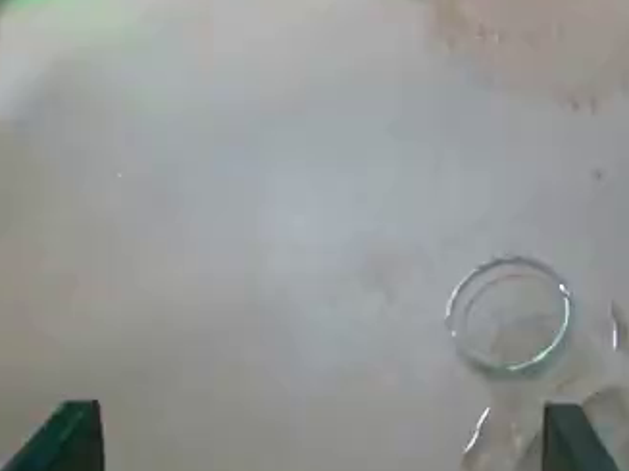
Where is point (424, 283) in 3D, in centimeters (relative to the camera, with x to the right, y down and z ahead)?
(5.9, 2.5, 39.7)

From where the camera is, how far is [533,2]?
475 millimetres

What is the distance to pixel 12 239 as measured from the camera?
23.50 inches

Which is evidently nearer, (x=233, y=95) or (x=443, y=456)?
(x=443, y=456)

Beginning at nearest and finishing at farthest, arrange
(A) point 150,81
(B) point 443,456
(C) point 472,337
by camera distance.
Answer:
(B) point 443,456 < (C) point 472,337 < (A) point 150,81

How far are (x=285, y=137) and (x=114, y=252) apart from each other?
0.469 ft

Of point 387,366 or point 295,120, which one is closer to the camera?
point 387,366

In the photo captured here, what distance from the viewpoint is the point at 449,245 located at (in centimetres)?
40.2

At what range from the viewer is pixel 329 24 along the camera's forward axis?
1.862 feet

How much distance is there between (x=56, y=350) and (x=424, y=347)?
0.829 feet

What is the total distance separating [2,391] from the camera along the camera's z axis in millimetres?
504

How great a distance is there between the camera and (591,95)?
16.22 inches

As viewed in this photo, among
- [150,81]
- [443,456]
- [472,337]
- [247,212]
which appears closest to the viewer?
[443,456]

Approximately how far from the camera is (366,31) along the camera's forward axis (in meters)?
0.540

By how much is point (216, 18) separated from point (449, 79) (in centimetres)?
26.5

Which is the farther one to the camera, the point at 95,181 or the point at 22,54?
the point at 22,54

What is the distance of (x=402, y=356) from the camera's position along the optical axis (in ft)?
1.246

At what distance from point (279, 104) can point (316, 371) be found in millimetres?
217

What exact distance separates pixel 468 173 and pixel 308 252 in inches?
4.12

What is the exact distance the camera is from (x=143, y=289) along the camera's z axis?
0.496 metres

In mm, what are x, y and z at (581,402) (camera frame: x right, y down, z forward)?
(117, 72, 326)

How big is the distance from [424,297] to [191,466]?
0.486 feet

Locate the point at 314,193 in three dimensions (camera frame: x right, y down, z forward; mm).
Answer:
(1, -27, 472)
